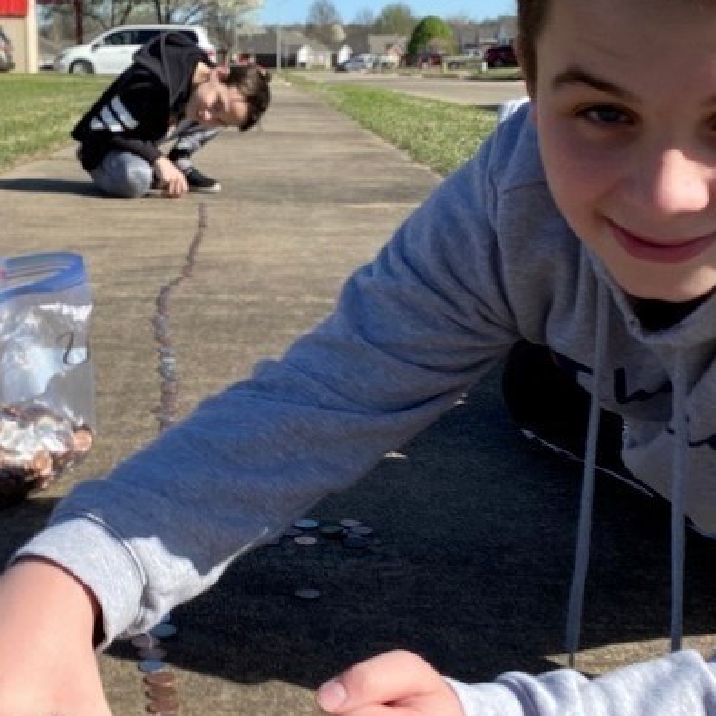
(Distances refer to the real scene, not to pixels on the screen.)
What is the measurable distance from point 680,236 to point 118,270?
3.24m

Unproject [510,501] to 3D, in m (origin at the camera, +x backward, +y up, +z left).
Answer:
(-2.32, -0.24, -0.25)

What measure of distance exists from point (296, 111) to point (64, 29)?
5843cm

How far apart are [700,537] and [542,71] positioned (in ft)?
3.25

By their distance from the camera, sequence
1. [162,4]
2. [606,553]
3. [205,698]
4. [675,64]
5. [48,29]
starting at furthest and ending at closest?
[48,29] → [162,4] → [606,553] → [205,698] → [675,64]

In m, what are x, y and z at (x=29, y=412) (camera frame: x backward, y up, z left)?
(-2.30, -0.09, 0.55)

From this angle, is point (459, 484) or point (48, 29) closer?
point (459, 484)

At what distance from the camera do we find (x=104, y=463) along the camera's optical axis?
243cm

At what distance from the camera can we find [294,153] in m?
10.0

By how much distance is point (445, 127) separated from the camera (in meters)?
13.0

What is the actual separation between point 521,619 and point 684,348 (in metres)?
0.47

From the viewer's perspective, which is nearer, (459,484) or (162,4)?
(459,484)

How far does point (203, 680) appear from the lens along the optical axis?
1644mm

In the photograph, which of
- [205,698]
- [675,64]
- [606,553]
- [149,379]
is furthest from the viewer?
[149,379]

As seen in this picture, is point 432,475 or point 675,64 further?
point 432,475

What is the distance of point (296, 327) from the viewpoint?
142 inches

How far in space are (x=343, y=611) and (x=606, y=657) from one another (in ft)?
1.13

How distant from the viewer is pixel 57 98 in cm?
1960

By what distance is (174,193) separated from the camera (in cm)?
671

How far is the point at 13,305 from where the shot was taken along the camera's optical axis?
90.3 inches

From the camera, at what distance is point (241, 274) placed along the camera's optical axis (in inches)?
173

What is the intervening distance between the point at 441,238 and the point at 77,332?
34.1 inches

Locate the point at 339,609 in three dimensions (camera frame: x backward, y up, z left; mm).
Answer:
(-1861, -337, 25)
